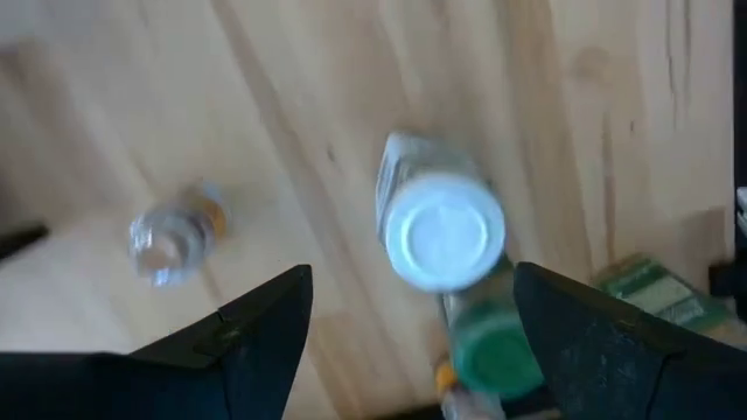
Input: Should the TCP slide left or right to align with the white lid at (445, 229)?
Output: The answer is right.
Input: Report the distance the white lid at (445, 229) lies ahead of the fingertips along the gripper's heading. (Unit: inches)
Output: Roughly 1.5 in ahead of the tips.
